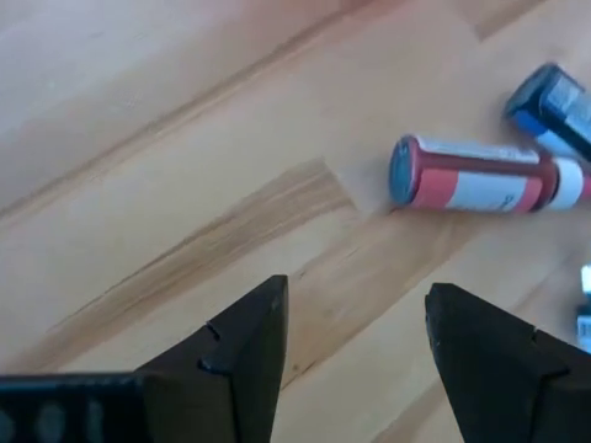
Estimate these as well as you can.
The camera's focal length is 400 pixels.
Distance from camera to point x=580, y=308: does it exceed 45 cm?
No.
Distance from camera to the red bottle near x=482, y=179: does it exceed 35 cm?
No.
Distance from camera to point x=473, y=148: does it exceed 34 cm?
No.
Distance from camera to point x=409, y=374: does it exceed 30 cm?
No.
Distance from camera to point x=480, y=399: does it exceed 19 cm?
No.
Distance from camera to point x=483, y=331: does it exceed 20 cm?
No.
how far between point x=469, y=238 and the red bottle near x=482, y=179
4.1 cm.
